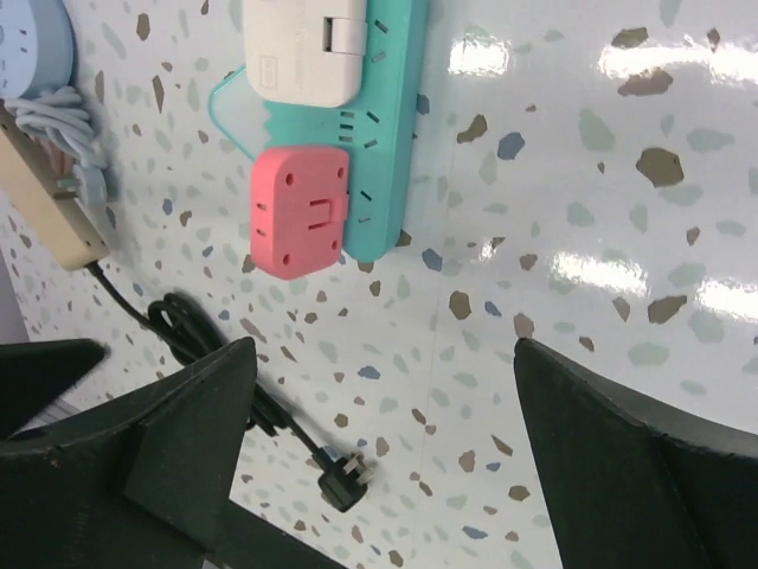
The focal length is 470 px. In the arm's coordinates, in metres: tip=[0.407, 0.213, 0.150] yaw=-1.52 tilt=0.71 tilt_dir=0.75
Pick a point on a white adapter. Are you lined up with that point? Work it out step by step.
White adapter: pixel (303, 44)
Going straight down, the gripper lands at: (504, 249)
Offset right in the image ≈ -0.087 m
Offset up in the image ≈ 0.103 m
Image right, in the arm's axes = (cos(yaw), sin(yaw)) = (cos(-1.52), sin(-1.52)) = (0.051, -0.999)
Image up, in the arm's axes = (-sin(yaw), cos(yaw)) = (0.999, 0.051)
Move = offset right × image right + offset up × image up = -0.087 × (0.051, -0.999) + 0.103 × (0.999, 0.051) = (0.098, 0.092) m
Goal = tip + move = (0.407, 0.213) + (0.098, 0.092) = (0.505, 0.305) m
Length of the move = √(0.098² + 0.092²) = 0.134 m
Lined up (within 0.02 m)? 0.134 ≥ 0.02, so no
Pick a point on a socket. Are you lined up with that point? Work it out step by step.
Socket: pixel (62, 225)
Going straight down, the gripper lands at: (504, 249)
Offset right in the image ≈ -0.369 m
Offset up in the image ≈ -0.016 m (measured parallel to the ground, though from here the point appears above the landing spot)
Image right, in the arm's axes = (cos(yaw), sin(yaw)) = (cos(-1.52), sin(-1.52)) = (0.051, -0.999)
Image up, in the arm's axes = (-sin(yaw), cos(yaw)) = (0.999, 0.051)
Move = offset right × image right + offset up × image up = -0.369 × (0.051, -0.999) + (-0.016) × (0.999, 0.051) = (-0.035, 0.368) m
Goal = tip + move = (0.407, 0.213) + (-0.035, 0.368) = (0.372, 0.581) m
Length of the move = √((-0.035)² + 0.368²) = 0.370 m
Lined up (within 0.02 m)? 0.370 ≥ 0.02, so no
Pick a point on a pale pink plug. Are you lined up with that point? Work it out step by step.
Pale pink plug: pixel (299, 189)
Going straight down, the gripper lands at: (504, 249)
Offset right in the image ≈ -0.079 m
Offset up in the image ≈ 0.038 m
Image right, in the arm's axes = (cos(yaw), sin(yaw)) = (cos(-1.52), sin(-1.52)) = (0.051, -0.999)
Image up, in the arm's axes = (-sin(yaw), cos(yaw)) = (0.999, 0.051)
Move = offset right × image right + offset up × image up = -0.079 × (0.051, -0.999) + 0.038 × (0.999, 0.051) = (0.034, 0.081) m
Goal = tip + move = (0.407, 0.213) + (0.034, 0.081) = (0.441, 0.294) m
Length of the move = √(0.034² + 0.081²) = 0.088 m
Lined up (within 0.02 m)? 0.088 ≥ 0.02, so no
